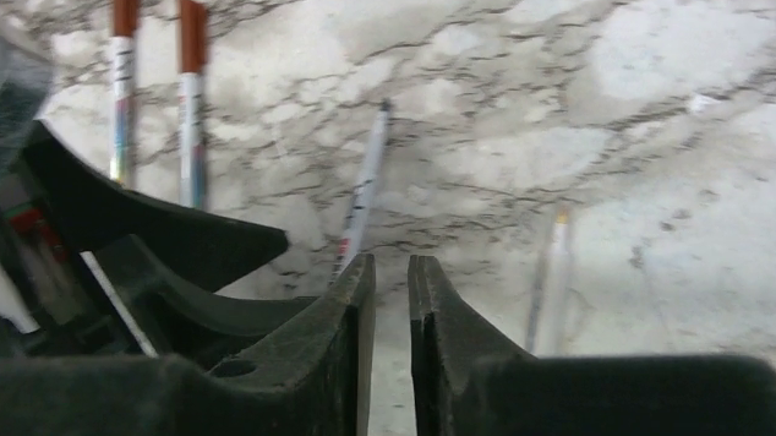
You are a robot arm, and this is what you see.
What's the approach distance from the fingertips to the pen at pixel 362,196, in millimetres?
85 millimetres
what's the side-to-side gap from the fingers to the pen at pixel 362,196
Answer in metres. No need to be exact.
0.02 metres left
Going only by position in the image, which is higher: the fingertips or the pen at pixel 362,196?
the pen at pixel 362,196
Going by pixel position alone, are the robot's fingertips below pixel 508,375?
no
